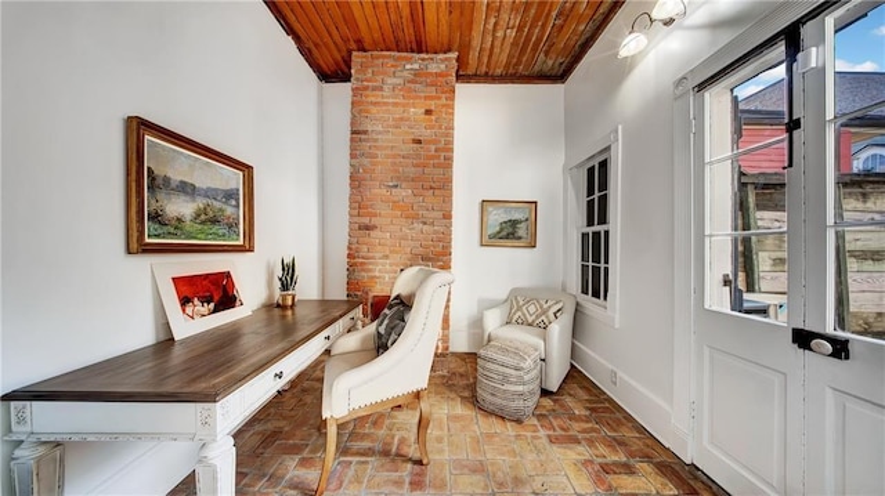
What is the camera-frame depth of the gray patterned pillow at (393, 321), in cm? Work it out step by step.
Edge pixels: (410, 304), (377, 355)
True size across the line of sight ≈ 36.3 cm
Size in pixels = sqrt((410 - 377)^2 + (355 - 304)^2) = 61 px
Focal length ≈ 310 px
Depth = focal length * true size / size in pixels = 310 * 36.3 / 61 = 184.5 cm
